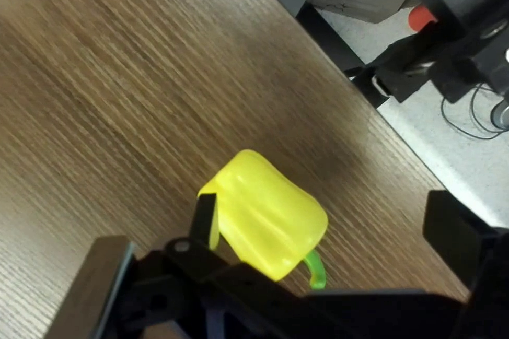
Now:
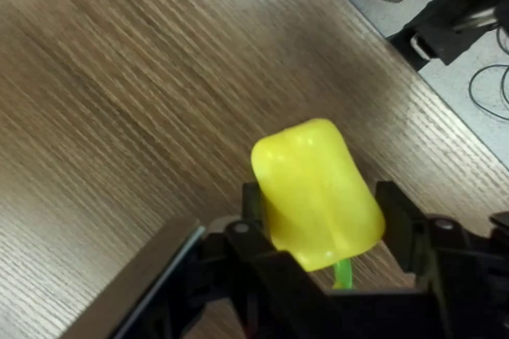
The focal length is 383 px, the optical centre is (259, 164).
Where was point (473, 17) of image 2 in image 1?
[420, 66]
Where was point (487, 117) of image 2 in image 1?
[457, 134]
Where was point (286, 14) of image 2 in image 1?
[264, 55]
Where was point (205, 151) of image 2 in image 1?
[190, 170]
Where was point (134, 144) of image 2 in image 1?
[127, 162]
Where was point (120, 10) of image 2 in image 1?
[119, 45]
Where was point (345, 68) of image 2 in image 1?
[314, 103]
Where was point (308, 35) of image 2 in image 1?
[282, 74]
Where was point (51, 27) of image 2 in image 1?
[56, 58]
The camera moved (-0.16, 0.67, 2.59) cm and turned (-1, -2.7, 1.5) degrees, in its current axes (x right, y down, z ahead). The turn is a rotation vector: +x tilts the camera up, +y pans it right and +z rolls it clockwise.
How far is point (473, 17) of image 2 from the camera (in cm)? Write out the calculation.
Match in image 1: (420, 66)
Lens distortion: small
Corrected for the turn = (420, 66) rotated by (1, 2.7, -1.5) degrees = (440, 52)
Disparity in y = 52 - 17 = 35 px
Pixels from centre = 52 - 164 = -112 px
Depth = (focal length * move down - pixels from centre * move ahead) / disparity = (383 * 0.67 - (-112) * 2.59) / 35 = (256.61 - (-290.08)) / 35 = 546.69 / 35 = 15.6 cm
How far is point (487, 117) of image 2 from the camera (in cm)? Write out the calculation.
Match in image 1: (457, 134)
Lens distortion: small
Corrected for the turn = (457, 134) rotated by (1, 2.7, -1.5) degrees = (480, 121)
Disparity in x = 480 - 487 = -7 px, too small to triangulate
Estimated depth ≈ 90.0 cm
